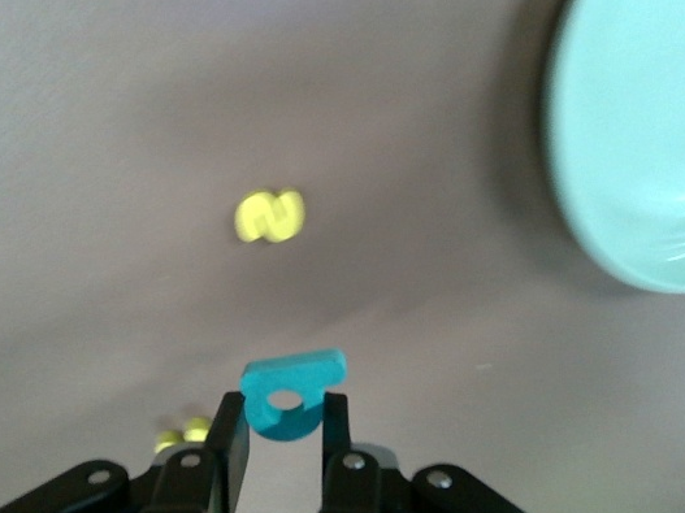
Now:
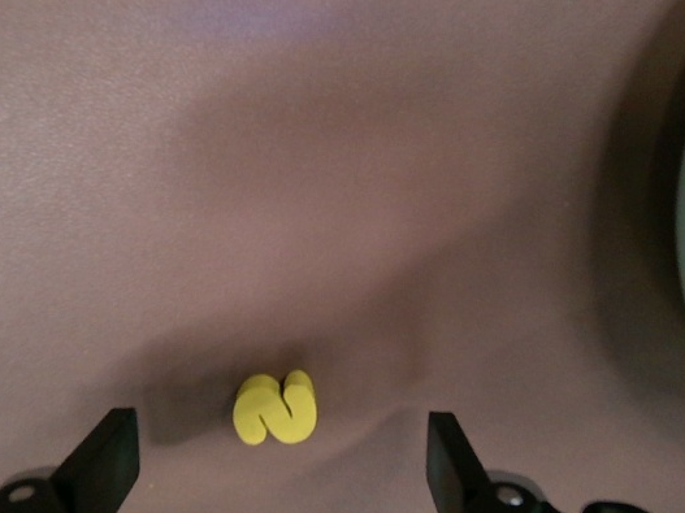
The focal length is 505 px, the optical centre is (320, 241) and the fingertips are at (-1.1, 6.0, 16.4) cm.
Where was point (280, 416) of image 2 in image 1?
[273, 218]
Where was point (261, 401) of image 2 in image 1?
[257, 208]
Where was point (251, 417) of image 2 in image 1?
[248, 221]
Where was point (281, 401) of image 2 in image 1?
[274, 207]
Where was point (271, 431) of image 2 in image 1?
[264, 231]
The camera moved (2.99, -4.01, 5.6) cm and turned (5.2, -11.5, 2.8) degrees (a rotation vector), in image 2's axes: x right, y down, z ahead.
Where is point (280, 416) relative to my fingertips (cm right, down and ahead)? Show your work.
Match in image 1: (273, 218)
Lens distortion: small
With the camera's turn undone = (273, 218) rotated by (-5.2, 11.5, -2.8) degrees = (375, 264)
Parallax in y = 264 - 416 = -152 px
Pixels from centre = 264 - 241 = 23 px
Depth = (focal length * move down - pixels from centre * move ahead) / parallax = (505 * (-4.01) - 23 * 5.6) / (-152) = (-2025.05 - 128.8) / (-152) = -2153.85 / (-152) = 14.2 cm
Right of the camera = (x - centre x) * depth / focal length = (280 - 320) * 14.2 / 505 = -1.1 cm
Down from the camera = (y - centre y) * depth / focal length = (416 - 241) * 14.2 / 505 = 4.9 cm
From the fingertips = (right, down, depth) - fingertips = (-1.1, 4.9, 14.2) - (-1.1, 6.0, 16.4) = (0.0, -1.1, -2.2) cm
Between the fingers? maybe
